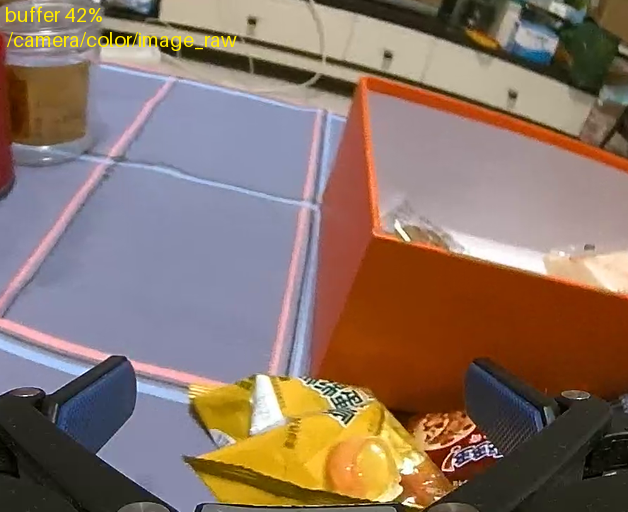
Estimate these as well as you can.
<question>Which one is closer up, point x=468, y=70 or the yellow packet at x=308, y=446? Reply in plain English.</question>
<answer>The yellow packet at x=308, y=446 is nearer.</answer>
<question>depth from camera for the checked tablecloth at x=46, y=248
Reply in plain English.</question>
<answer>Around 289 millimetres.</answer>
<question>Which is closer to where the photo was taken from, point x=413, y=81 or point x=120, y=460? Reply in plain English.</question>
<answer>Point x=120, y=460.</answer>
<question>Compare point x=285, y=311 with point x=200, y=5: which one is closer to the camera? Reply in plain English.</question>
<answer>Point x=285, y=311 is closer to the camera.</answer>
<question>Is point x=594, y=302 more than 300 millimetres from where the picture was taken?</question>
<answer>No.</answer>
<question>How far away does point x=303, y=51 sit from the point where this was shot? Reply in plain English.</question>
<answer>Approximately 1491 millimetres.</answer>
